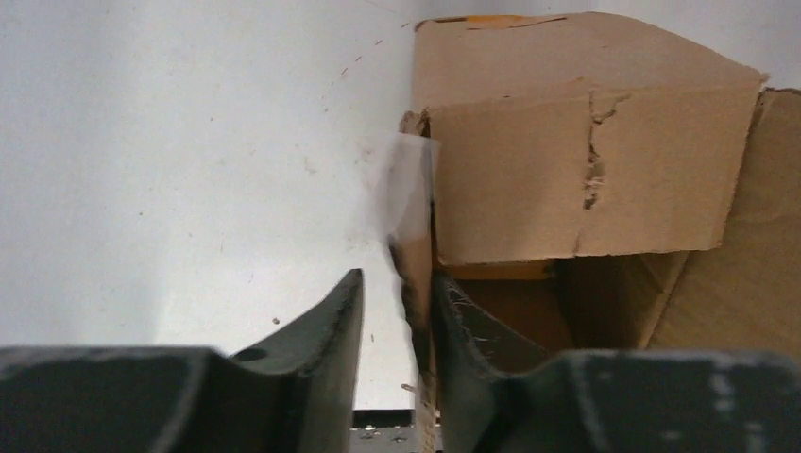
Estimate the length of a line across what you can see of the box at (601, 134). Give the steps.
Real span ≈ 8.4 cm
Opposite edges: (440, 141), (747, 129)
Apparent span = √((747 - 440)² + (141 - 129)²) = 307 px
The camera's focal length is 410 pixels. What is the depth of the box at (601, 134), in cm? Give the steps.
Depth = focal length × real span / apparent span = 410 × 8.4 / 307 = 11.2 cm
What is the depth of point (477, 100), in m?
0.11
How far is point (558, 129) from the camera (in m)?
0.11
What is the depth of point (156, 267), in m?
0.24
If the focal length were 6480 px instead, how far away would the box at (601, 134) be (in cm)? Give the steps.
Depth = focal length × real span / apparent span = 6480 × 8.4 / 307 = 177.3 cm
